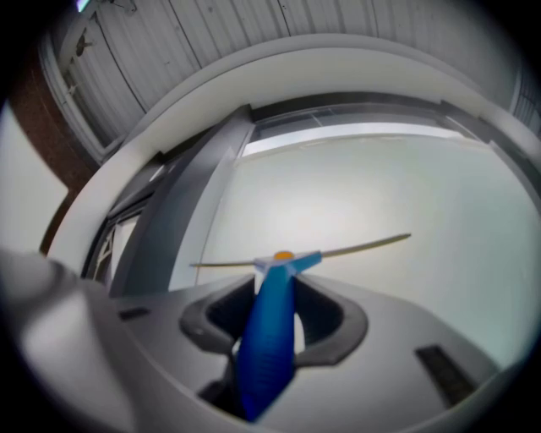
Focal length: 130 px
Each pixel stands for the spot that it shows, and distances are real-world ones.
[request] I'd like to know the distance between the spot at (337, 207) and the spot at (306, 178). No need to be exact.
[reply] About 100 mm, straight-line.
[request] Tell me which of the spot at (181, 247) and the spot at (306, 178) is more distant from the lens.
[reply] I think the spot at (306, 178).
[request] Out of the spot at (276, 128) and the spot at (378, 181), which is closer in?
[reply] The nearer one is the spot at (378, 181).
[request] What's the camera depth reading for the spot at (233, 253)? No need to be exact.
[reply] Approximately 213 mm.
